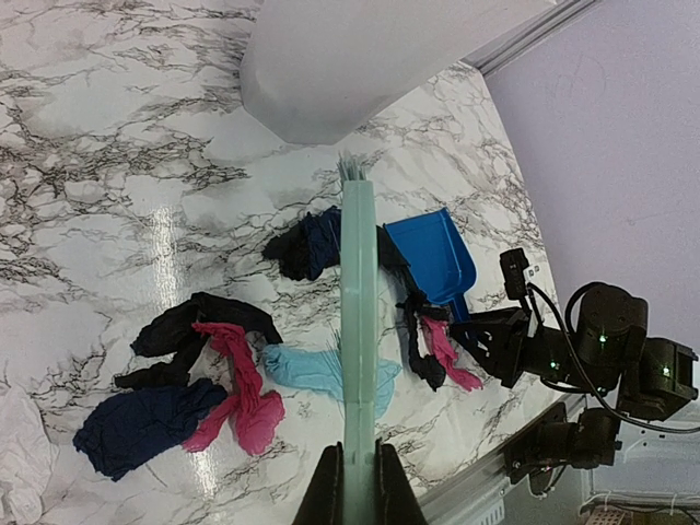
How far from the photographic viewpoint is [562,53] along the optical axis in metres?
0.61

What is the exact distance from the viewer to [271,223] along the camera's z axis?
0.36 metres

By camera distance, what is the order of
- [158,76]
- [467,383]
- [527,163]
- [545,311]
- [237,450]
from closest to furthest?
[237,450] < [158,76] < [467,383] < [545,311] < [527,163]

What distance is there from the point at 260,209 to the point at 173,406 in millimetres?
202

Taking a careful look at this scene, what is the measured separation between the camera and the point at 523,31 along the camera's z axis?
0.64 m

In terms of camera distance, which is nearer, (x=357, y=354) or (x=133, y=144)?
(x=357, y=354)

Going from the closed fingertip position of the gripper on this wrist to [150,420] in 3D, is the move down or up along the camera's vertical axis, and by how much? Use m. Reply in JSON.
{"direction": "down", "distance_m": 0.065}

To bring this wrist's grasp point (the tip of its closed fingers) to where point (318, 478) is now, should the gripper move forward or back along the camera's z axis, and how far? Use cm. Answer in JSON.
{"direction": "back", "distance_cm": 1.9}

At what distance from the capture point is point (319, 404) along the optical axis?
339 millimetres

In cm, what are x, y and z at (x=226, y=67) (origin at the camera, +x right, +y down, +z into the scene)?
(-15.3, -23.8, 37.2)

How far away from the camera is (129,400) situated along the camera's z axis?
0.782 ft

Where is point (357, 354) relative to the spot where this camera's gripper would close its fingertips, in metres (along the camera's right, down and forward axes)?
(-0.001, -0.031, 0.003)

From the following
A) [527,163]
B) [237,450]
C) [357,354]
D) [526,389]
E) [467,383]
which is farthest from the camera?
[527,163]

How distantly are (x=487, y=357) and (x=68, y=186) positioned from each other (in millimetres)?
466

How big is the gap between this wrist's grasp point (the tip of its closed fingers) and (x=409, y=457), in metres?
0.33

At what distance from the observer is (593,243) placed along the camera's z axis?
2.039 feet

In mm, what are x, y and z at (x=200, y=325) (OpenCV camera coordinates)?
(-123, 44, 271)

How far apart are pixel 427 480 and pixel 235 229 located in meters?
0.35

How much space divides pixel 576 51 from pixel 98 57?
82.2 cm

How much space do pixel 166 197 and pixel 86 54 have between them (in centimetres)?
20.5

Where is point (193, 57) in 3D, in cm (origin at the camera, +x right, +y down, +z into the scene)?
(-18.9, -24.5, 34.9)

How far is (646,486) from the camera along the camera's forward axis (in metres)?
0.50

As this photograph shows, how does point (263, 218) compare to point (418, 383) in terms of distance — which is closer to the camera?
point (263, 218)

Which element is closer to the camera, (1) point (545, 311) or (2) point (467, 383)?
(2) point (467, 383)

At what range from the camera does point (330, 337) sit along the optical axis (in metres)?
0.36

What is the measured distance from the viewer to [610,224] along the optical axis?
1.926ft

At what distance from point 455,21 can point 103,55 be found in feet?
1.17
